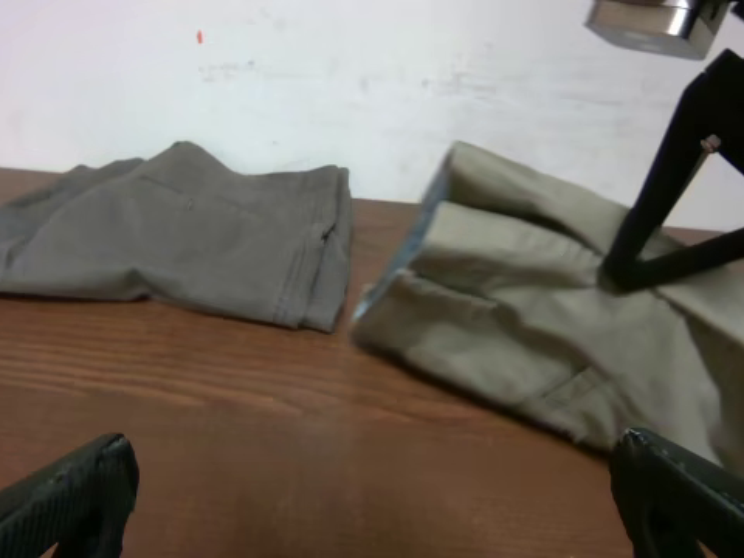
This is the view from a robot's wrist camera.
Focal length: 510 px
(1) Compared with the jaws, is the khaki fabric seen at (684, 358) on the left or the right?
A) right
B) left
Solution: A) right
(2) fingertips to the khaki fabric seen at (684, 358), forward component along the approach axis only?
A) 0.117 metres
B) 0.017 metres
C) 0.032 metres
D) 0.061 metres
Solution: A) 0.117 metres
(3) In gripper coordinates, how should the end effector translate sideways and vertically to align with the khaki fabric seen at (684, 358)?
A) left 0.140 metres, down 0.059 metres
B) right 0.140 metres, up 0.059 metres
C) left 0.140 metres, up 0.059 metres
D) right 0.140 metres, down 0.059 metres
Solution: D) right 0.140 metres, down 0.059 metres
